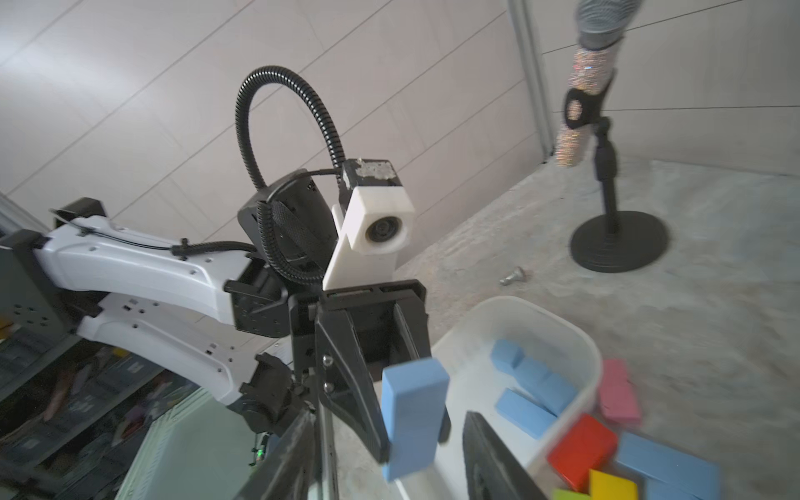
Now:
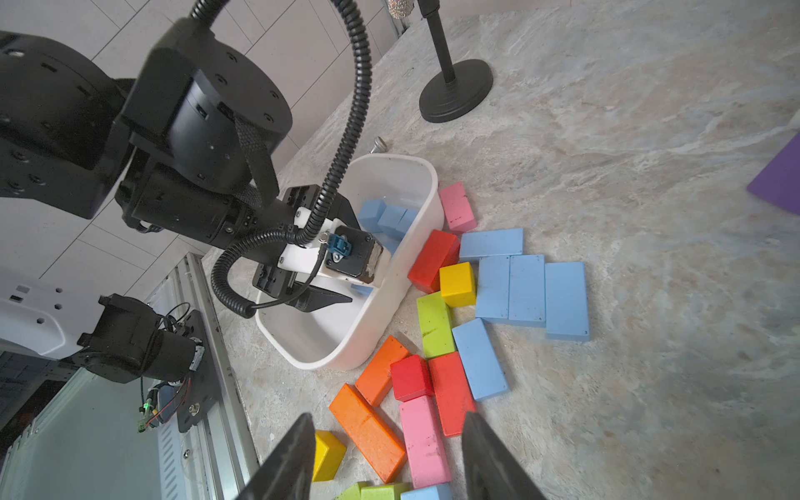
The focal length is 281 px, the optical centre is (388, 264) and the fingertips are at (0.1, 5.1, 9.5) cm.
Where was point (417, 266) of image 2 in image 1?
[559, 450]
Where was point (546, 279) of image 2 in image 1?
out of view
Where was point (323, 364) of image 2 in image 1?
out of view
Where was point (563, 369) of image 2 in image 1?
out of view
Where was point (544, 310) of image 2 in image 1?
out of view
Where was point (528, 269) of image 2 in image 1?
out of view
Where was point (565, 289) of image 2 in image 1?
out of view
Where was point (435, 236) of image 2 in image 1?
[586, 422]
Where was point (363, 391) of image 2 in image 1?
out of view
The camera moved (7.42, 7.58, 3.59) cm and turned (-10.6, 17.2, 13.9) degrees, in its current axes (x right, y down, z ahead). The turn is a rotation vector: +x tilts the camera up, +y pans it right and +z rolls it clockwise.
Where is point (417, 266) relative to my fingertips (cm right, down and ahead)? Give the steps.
Match in image 1: (559, 450)
Lens distortion: small, but non-square pixels can throw off triangulation
Depth by eye ≈ 30.2 cm
Right of the camera = (x - centre x) * depth / focal length = (417 - 388) * 30.2 / 281 = 3.1 cm
Down from the camera = (y - centre y) * depth / focal length = (266 - 264) * 30.2 / 281 = 0.2 cm
Offset = (right, down, depth) - fingertips = (3.1, 0.2, 30.2) - (0.1, 5.1, 9.5) = (3.0, -4.9, 20.7) cm
Would the fingertips close on that exact spot? no
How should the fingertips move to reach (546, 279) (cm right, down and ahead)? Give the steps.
Match in image 1: out of view, so can't triangulate
Depth by eye ≈ 24.9 cm
Right of the camera ≈ 14.1 cm
Down from the camera ≈ 1.2 cm
Offset = (right, down, depth) - fingertips = (14.1, 1.2, 24.9) - (0.1, 5.1, 9.5) = (14.0, -3.9, 15.4) cm
Would the fingertips close on that exact spot? no
